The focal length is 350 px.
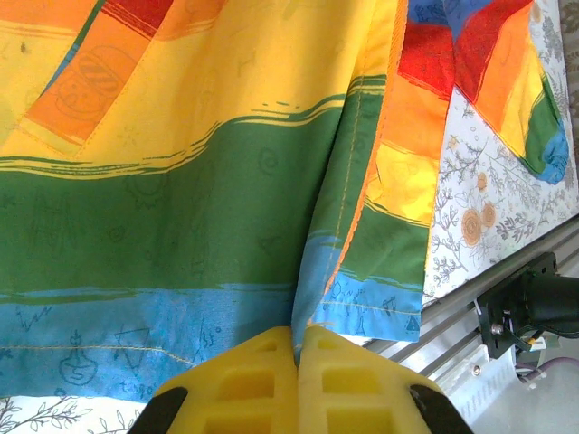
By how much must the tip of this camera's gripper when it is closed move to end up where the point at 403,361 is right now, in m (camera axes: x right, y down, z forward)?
(0.092, 0.087, 0.202)

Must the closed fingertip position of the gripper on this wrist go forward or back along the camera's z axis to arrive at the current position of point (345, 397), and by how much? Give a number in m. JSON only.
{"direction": "back", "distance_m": 0.032}

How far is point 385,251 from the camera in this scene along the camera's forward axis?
0.266 m

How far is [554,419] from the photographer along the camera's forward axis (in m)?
0.470

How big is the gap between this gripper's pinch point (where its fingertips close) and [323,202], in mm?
39

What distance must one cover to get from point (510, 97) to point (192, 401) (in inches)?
20.12

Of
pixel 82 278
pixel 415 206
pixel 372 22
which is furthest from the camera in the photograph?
pixel 415 206

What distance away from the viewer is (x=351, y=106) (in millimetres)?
100

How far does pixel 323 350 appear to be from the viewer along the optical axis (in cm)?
7.7

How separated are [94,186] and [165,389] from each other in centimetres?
11.8

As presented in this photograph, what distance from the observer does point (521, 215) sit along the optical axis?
44.5 centimetres

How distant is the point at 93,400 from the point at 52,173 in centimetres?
10.7

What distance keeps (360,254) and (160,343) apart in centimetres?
14.7

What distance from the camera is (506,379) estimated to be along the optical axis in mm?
401

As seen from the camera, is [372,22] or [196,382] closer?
[196,382]

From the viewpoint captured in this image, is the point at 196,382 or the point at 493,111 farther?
the point at 493,111

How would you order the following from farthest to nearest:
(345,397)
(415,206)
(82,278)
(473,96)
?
(473,96), (415,206), (82,278), (345,397)

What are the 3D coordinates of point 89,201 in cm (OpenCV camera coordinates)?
(-8.8, -0.7, 15.2)

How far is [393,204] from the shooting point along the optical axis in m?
0.281

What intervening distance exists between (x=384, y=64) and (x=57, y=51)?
5.49 inches

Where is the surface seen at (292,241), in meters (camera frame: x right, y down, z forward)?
(0.000, 0.007, 0.107)

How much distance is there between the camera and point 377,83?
10.1 cm

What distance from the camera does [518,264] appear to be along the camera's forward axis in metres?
0.432

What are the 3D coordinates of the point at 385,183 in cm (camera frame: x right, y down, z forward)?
(7.4, -2.7, 27.8)

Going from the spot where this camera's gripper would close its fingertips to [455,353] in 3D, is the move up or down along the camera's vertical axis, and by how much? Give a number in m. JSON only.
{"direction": "down", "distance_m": 0.099}

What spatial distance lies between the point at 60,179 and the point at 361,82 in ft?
0.422
